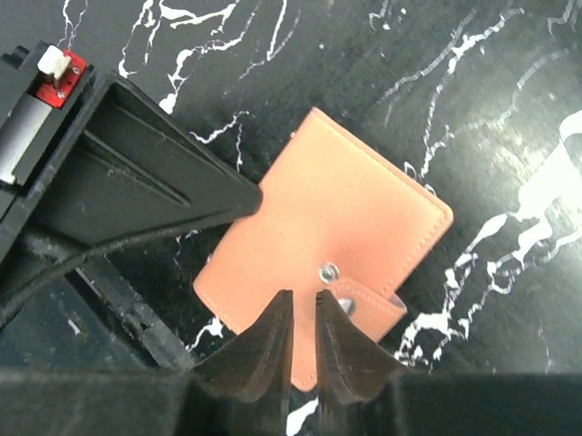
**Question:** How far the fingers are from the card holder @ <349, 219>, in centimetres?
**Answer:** I'd put it at 4.8 centimetres.

